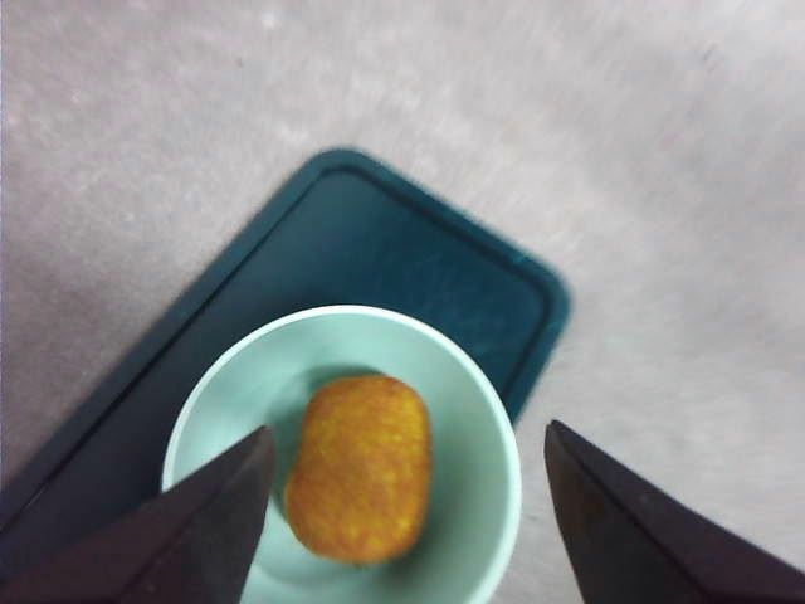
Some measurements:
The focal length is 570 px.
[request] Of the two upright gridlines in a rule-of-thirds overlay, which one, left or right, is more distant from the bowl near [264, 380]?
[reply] right
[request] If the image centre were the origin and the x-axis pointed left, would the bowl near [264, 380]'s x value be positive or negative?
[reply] positive
